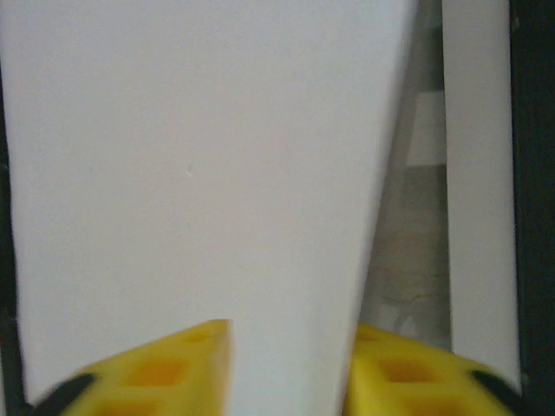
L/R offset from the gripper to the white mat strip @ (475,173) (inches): right by 4
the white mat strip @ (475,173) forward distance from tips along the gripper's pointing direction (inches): 3
